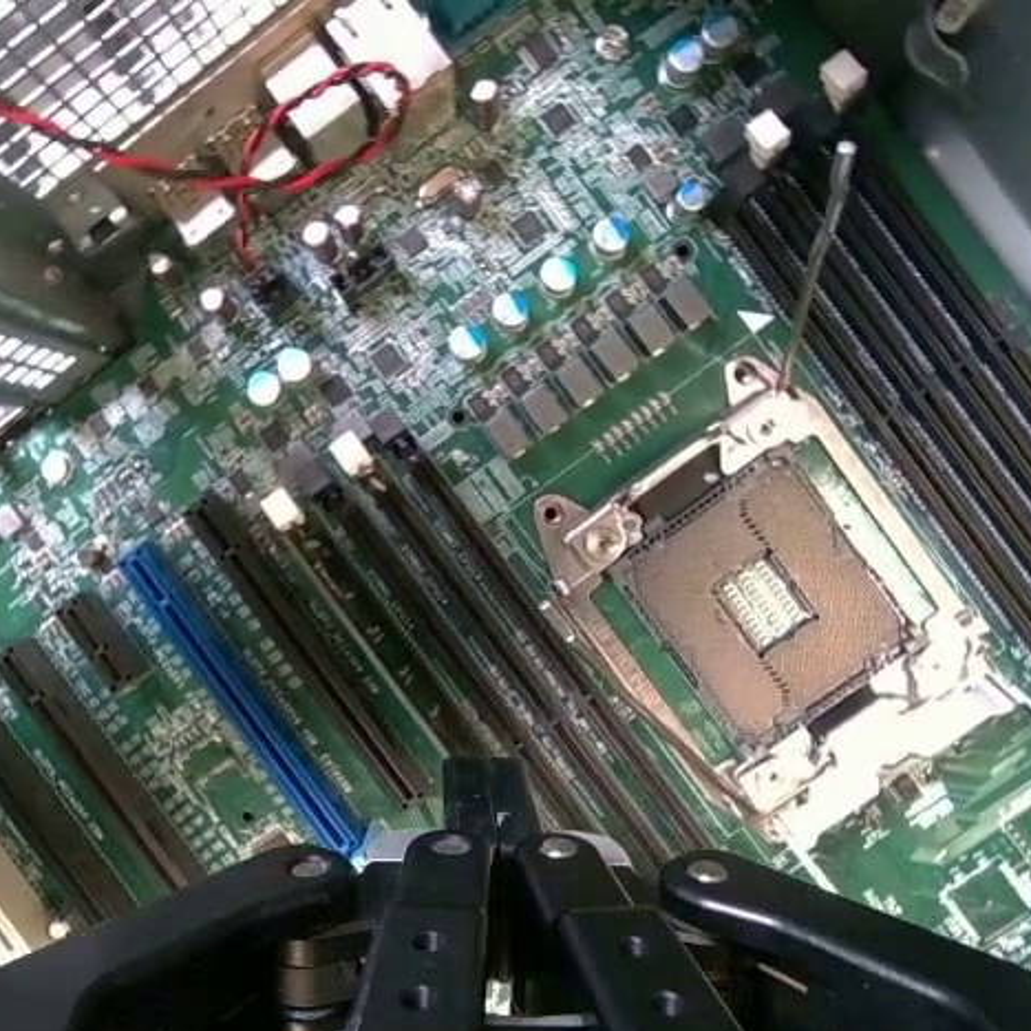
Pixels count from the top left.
Is the bare CPU socket seen at (773, 599)'s width under 2 centimeters?
Answer:
nope
